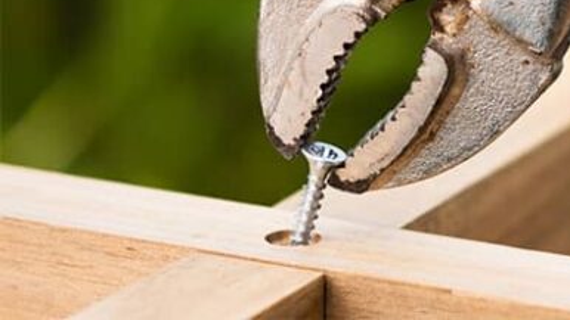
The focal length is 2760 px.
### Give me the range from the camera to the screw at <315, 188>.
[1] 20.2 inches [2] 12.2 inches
[1]

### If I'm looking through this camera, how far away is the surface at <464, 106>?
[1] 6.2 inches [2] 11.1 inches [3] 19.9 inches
[3]

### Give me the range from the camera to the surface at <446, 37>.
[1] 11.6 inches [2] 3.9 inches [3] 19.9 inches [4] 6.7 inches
[3]

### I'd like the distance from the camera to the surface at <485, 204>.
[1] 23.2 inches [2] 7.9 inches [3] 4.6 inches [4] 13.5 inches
[1]

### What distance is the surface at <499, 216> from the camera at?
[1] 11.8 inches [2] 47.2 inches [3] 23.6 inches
[3]

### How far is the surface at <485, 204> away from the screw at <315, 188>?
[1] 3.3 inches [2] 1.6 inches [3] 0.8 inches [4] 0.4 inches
[1]

